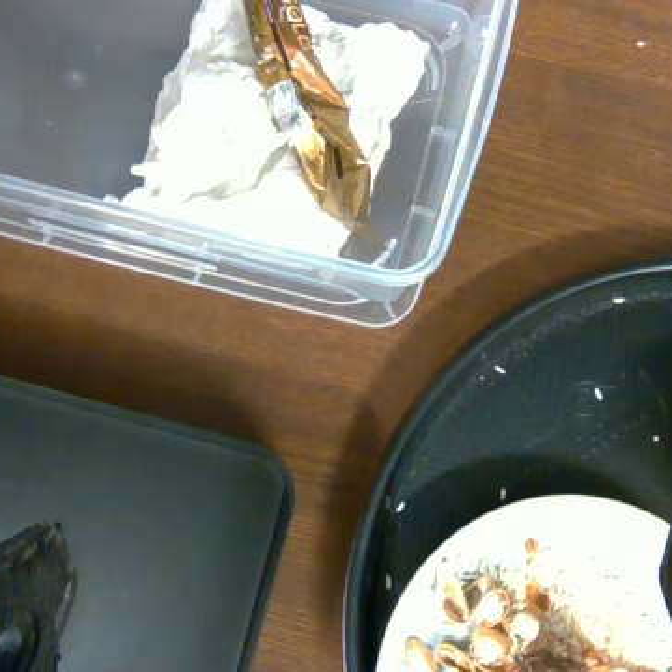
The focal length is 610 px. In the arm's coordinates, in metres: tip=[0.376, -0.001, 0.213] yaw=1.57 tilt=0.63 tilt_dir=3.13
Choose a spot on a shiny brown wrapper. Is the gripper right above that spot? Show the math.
Shiny brown wrapper: at (307, 103)
Spot straight below the gripper: (366, 476)
Offset right in the image: about -0.031 m
Offset up in the image: about 0.181 m
Image right, in the arm's axes = (cos(yaw), sin(yaw)) = (cos(1.57), sin(1.57)) = (0.001, 1.000)
Image up, in the arm's axes = (-sin(yaw), cos(yaw)) = (-1.000, 0.001)
Move = offset right * image right + offset up * image up = -0.031 * (0.001, 1.000) + 0.181 * (-1.000, 0.001) = (-0.181, -0.031) m
New position = tip + move = (0.376, -0.001) + (-0.181, -0.031) = (0.195, -0.032) m
Distance to move = sqrt((-0.181)^2 + (-0.031)^2) = 0.184 m
Lined up (within 0.02 m)? 0.184 >= 0.02, so no
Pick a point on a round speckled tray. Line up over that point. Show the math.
Round speckled tray: at (609, 398)
Spot straight below the gripper: (366, 476)
Offset right in the image: about 0.127 m
Offset up in the image: about 0.041 m
Image right, in the arm's axes = (cos(yaw), sin(yaw)) = (cos(1.57), sin(1.57)) = (0.001, 1.000)
Image up, in the arm's axes = (-sin(yaw), cos(yaw)) = (-1.000, 0.001)
Move = offset right * image right + offset up * image up = 0.127 * (0.001, 1.000) + 0.041 * (-1.000, 0.001) = (-0.041, 0.127) m
New position = tip + move = (0.376, -0.001) + (-0.041, 0.127) = (0.335, 0.126) m
Distance to move = sqrt((-0.041)^2 + 0.127^2) = 0.133 m
Lined up to begin with (within 0.02 m)? 0.133 >= 0.02, so no
